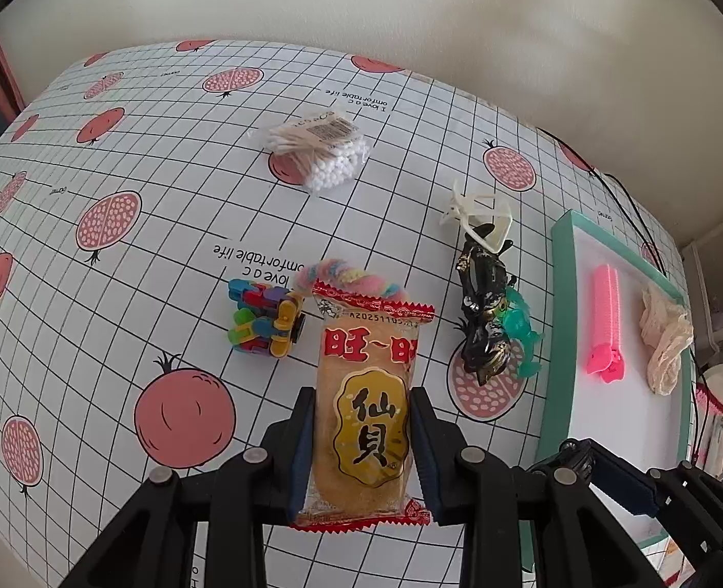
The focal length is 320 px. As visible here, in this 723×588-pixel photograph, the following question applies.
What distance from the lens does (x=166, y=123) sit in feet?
0.820

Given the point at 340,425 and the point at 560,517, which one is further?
the point at 340,425

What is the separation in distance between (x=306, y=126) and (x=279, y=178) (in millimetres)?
47

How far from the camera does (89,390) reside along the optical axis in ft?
0.494

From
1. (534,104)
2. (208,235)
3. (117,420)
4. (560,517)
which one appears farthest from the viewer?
(534,104)

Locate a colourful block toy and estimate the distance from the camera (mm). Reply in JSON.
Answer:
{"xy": [266, 320], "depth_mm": 165}

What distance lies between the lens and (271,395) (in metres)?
0.173

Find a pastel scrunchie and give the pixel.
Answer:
(346, 276)

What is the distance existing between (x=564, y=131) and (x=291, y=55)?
1.328 ft

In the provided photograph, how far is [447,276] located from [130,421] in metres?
0.239

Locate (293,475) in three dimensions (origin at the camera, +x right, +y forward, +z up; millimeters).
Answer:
(-18, 72, -48)

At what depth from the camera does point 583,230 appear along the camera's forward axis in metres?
0.245

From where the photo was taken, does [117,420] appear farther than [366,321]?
Yes

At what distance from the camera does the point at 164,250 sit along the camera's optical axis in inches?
7.78

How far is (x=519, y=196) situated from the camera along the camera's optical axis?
0.269 meters

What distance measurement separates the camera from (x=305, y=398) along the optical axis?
0.105 meters

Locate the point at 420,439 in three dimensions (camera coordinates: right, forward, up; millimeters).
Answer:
(19, 90, -45)

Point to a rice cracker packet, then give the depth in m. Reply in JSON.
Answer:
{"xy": [364, 405], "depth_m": 0.103}

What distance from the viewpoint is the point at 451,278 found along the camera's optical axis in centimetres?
22.0

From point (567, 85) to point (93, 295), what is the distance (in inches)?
23.22
